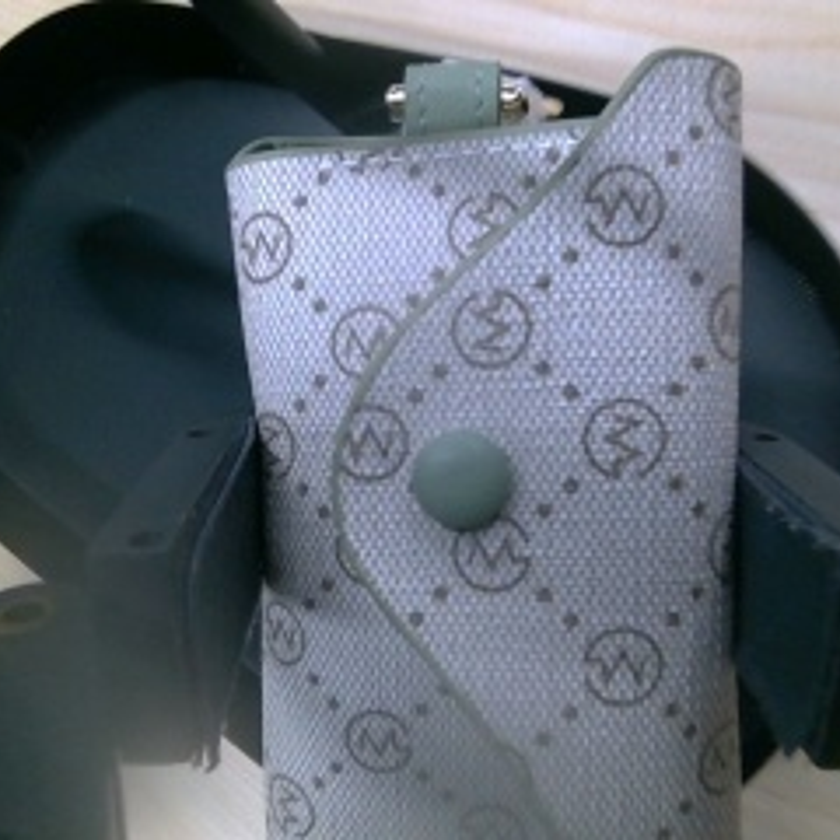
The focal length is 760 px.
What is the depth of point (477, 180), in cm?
7.7
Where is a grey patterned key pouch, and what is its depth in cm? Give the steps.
Location: (491, 271)
Opposite edges: (267, 446), (733, 446)
Span in pixels = 733 - 267 = 466 px
Real span ~ 5.1 cm
Distance from the camera = focal length * real span / span in pixels = 760 * 5.1 / 466 = 8.3 cm
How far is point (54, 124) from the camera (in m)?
0.263
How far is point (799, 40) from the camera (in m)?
0.164
